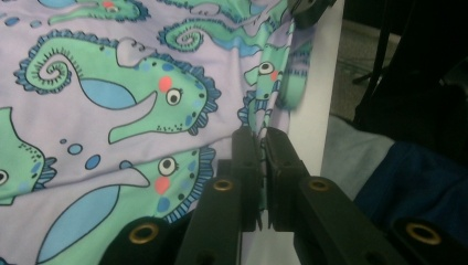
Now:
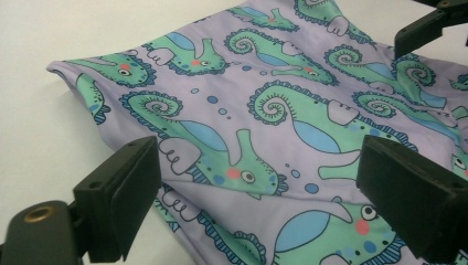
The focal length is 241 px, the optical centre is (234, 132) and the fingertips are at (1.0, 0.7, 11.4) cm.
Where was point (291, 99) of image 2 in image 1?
[74, 53]
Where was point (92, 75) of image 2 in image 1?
out of view
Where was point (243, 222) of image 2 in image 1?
out of view
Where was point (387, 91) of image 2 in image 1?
[211, 12]
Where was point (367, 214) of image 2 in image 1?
[165, 169]
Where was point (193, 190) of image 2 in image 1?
out of view
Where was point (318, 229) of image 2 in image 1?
[105, 209]
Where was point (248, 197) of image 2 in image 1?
out of view
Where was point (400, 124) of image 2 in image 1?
[202, 56]
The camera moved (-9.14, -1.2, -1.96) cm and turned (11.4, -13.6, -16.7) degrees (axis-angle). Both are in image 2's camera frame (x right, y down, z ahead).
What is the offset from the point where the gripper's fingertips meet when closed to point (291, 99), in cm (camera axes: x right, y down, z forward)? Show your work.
Match in image 1: (74, 53)
Lens distortion: small
Corrected for the turn = (74, 53) rotated by (-11.4, 13.6, 16.7) degrees = (169, 80)
Shift in x = 169 - 291 = -122 px
Pixels from centre = 169 - 234 = -65 px
Depth = (focal length * move right - pixels from centre * move ahead) / shift = (241 * (-9.14) - (-65) * (-1.96)) / (-122) = (-2202.74 - 127.4) / (-122) = -2330.14 / (-122) = 19.1 cm
Right of the camera = (x - centre x) * depth / focal length = (291 - 234) * 19.1 / 241 = 4.5 cm
Down from the camera = (y - centre y) * depth / focal length = (99 - 132) * 19.1 / 241 = -2.6 cm
From the fingertips = (right, down, depth) - fingertips = (4.5, -2.6, 19.1) - (1.0, 0.7, 11.4) = (3.5, -3.3, 7.7) cm
Between the fingers? no
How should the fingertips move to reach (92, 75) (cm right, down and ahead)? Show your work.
Match in image 1: out of view, so can't triangulate
Depth by eye ~ 16.4 cm
Right of the camera = (x - centre x) * depth / focal length = (92 - 234) * 16.4 / 241 = -9.7 cm
Down from the camera = (y - centre y) * depth / focal length = (75 - 132) * 16.4 / 241 = -3.9 cm
From the fingertips = (right, down, depth) - fingertips = (-9.7, -3.9, 16.4) - (1.0, 0.7, 11.4) = (-10.7, -4.6, 5.0) cm
Between the fingers? no
